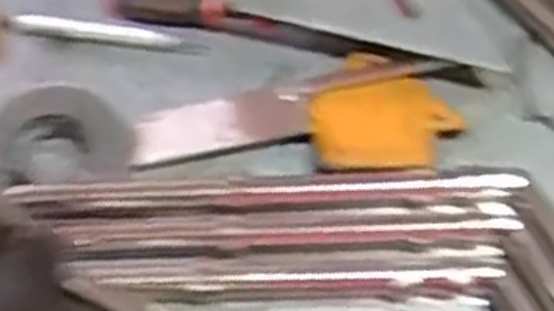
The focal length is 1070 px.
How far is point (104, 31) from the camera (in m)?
0.689
